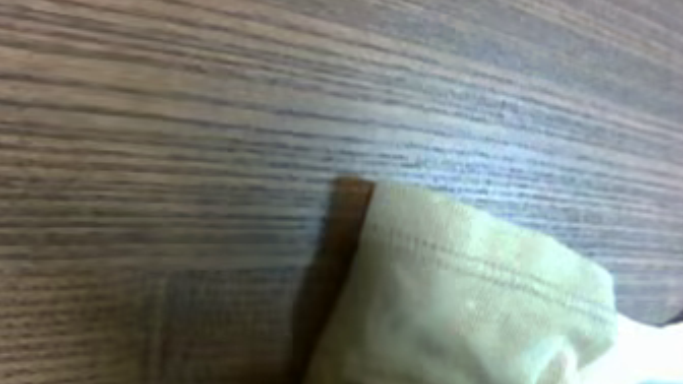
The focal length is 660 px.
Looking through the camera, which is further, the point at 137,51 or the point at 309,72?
the point at 309,72

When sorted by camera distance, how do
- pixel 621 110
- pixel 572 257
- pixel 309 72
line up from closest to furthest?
pixel 309 72 < pixel 572 257 < pixel 621 110

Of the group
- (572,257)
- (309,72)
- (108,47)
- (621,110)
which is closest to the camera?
(108,47)

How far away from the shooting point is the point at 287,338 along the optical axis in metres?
0.126

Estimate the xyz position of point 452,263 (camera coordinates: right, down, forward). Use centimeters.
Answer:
(2.2, 1.4, 13.3)

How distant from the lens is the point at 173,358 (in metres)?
0.111

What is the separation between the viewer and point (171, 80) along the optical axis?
109mm

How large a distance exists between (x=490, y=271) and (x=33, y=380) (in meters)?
0.090

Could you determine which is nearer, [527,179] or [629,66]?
[527,179]

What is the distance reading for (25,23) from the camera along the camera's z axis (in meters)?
0.094

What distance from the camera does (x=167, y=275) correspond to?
110 millimetres

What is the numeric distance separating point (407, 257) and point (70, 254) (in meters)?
0.062

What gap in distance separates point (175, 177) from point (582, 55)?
0.382 feet

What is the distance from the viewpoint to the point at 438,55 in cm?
14.6

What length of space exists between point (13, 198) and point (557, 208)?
5.21 inches

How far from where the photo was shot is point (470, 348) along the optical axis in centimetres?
13.4

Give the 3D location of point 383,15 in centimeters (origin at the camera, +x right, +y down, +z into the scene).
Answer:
(0.8, -3.5, 13.6)

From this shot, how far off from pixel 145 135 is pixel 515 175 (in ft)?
0.308

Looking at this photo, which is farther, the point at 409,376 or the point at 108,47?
the point at 409,376

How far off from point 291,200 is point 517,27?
74 mm

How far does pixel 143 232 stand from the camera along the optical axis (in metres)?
0.107

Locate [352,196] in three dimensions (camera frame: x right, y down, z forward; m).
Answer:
(0.002, 0.001, 0.134)

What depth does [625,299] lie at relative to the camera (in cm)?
20.0
